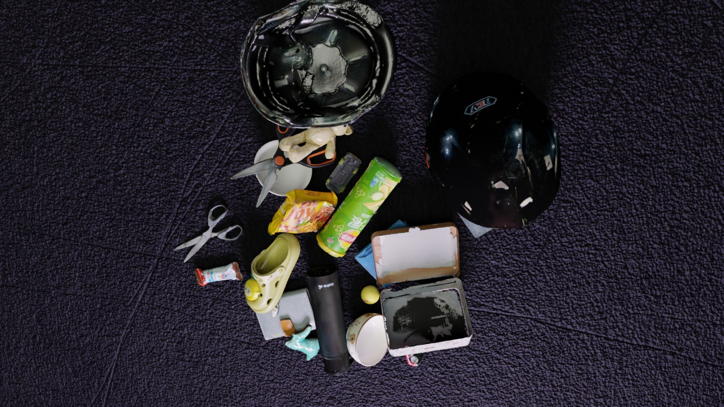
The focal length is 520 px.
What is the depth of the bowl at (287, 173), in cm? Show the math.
Edges: (258, 149), (304, 189)
Actual size parallel to the image plane ≈ 12.4 cm
Size in pixels = √((304 − 258)² + (189 − 149)²) = 61 px
Depth = focal length × actual size / size in pixels = 520 × 12.4 / 61 = 105.7 cm
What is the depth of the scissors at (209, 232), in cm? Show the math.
Edges: (174, 250), (225, 206)
Actual size parallel to the image plane ≈ 14.9 cm
Size in pixels = √((225 − 174)² + (250 − 206)²) = 67 px
Depth = focal length × actual size / size in pixels = 520 × 14.9 / 67 = 115.6 cm
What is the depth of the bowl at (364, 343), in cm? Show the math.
Edges: (367, 313), (367, 366)
Actual size parallel to the image plane ≈ 11.7 cm
Size in pixels = 366 − 313 = 53 px
Depth = focal length × actual size / size in pixels = 520 × 11.7 / 53 = 114.8 cm
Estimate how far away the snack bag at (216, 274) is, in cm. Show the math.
Edges: (197, 279), (240, 270)
Actual size parallel to the image plane ≈ 9.8 cm
Size in pixels = √((240 − 197)² + (279 − 270)²) = 44 px
Depth = focal length × actual size / size in pixels = 520 × 9.8 / 44 = 115.8 cm
